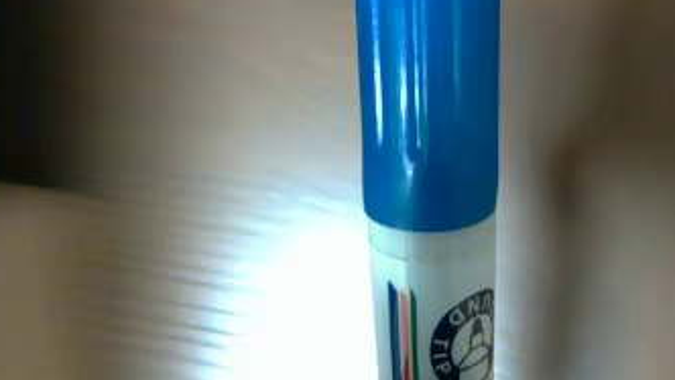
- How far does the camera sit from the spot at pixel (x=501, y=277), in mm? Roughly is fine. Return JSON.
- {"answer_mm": 157}
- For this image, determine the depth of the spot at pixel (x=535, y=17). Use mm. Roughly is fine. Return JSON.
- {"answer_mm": 146}
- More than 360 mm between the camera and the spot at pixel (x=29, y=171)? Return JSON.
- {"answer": false}
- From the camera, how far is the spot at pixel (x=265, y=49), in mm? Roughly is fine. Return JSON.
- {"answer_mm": 167}
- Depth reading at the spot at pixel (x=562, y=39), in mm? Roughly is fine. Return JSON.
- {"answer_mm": 145}
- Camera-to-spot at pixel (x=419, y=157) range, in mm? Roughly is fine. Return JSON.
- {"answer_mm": 68}
